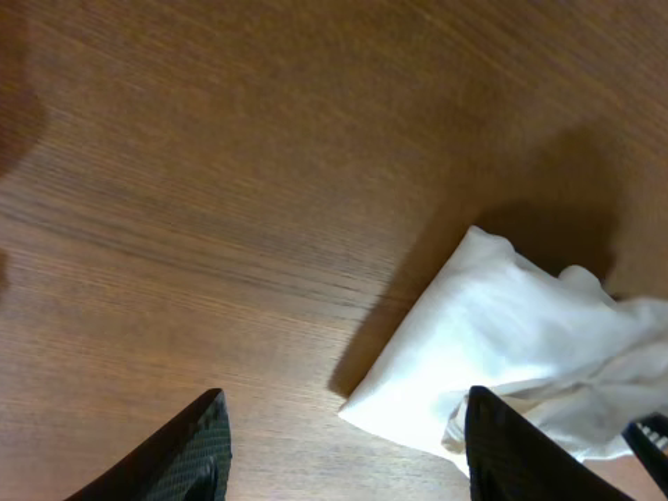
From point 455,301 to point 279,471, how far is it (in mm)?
183

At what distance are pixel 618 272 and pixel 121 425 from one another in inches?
14.10

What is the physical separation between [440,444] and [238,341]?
167mm

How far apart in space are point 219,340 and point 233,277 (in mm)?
43

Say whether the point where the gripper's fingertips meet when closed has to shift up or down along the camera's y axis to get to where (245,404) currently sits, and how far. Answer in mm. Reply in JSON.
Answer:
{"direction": "down", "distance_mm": 67}

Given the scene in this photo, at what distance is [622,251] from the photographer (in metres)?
0.319

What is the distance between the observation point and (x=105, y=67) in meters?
0.202

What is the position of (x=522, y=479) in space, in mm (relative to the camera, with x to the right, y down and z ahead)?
(28, 34, 65)

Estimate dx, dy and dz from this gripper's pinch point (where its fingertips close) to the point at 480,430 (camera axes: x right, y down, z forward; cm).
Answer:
(2.5, 0.0, -1.2)

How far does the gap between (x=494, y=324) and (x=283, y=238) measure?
0.139 metres

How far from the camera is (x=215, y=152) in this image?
0.228m

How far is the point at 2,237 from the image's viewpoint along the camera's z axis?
222 mm

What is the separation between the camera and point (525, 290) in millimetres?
270

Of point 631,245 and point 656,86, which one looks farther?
point 631,245

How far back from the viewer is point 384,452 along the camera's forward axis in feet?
1.147

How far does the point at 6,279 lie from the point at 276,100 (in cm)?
16.2

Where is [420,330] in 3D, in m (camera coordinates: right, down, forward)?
(0.055, 0.050, 0.282)

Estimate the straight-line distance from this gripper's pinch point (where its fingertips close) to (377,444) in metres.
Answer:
0.276

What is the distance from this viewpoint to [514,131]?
26.0 centimetres

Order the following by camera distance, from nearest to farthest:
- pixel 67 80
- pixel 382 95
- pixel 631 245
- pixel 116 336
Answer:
pixel 67 80, pixel 382 95, pixel 116 336, pixel 631 245

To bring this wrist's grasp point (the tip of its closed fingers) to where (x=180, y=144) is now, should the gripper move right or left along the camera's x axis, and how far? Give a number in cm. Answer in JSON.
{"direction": "left", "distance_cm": 7.7}

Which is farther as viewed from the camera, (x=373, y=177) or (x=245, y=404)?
(x=245, y=404)

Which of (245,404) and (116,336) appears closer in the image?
(116,336)

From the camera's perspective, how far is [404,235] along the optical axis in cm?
27.2

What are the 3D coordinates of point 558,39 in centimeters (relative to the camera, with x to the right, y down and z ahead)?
(12.4, -11.6, 24.2)

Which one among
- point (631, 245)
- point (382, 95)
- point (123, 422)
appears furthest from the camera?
point (631, 245)

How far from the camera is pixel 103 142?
21.5 centimetres
